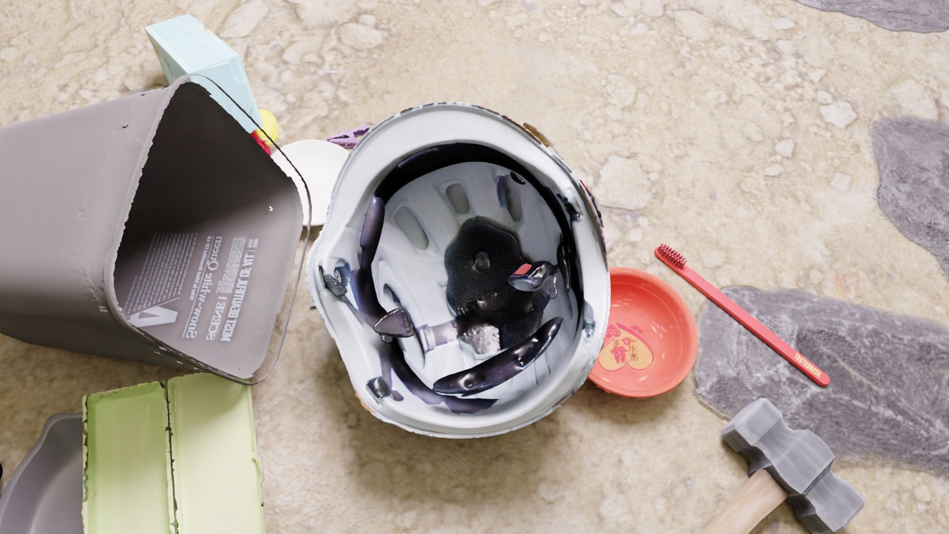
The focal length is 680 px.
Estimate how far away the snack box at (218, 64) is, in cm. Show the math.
Endpoints: (145, 30), (262, 124)
True span: about 15.0 cm
Span in the image = sqrt((262 - 145)^2 + (124 - 30)^2) = 150 px
Distance from the camera = focal length * true span / span in the image = 680 * 15.0 / 150 = 68.0 cm
